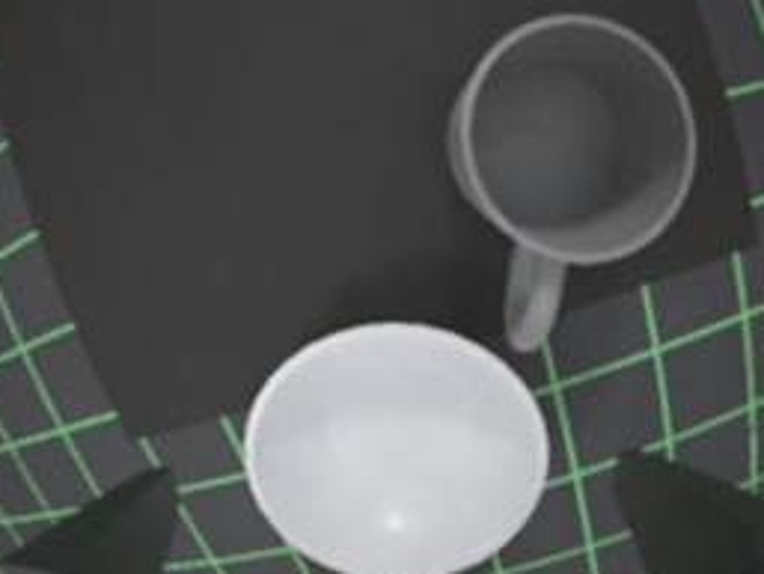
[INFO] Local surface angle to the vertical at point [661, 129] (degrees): 0 degrees
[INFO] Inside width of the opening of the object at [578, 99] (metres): 0.07 metres
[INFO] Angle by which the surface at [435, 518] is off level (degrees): 48 degrees
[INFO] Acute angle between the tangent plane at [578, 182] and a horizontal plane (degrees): 0 degrees
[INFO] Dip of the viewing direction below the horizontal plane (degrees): 76 degrees
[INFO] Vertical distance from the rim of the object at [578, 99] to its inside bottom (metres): 0.06 metres
